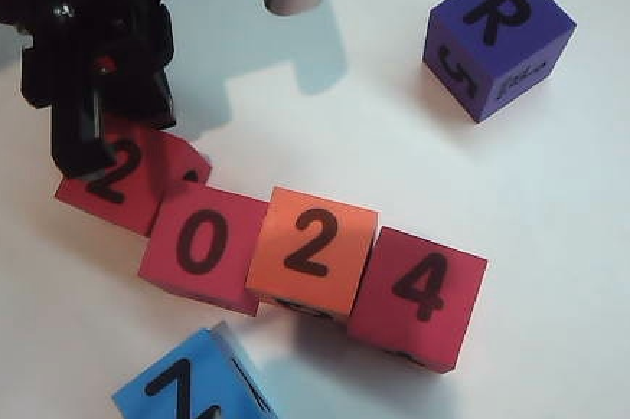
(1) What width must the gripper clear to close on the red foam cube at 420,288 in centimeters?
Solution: Approx. 4.8cm.
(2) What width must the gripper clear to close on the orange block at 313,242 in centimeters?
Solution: Approx. 5.0cm.
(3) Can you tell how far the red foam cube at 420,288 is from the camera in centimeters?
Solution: Approx. 29.2cm.
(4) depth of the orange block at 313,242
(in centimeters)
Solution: Approx. 30.1cm.
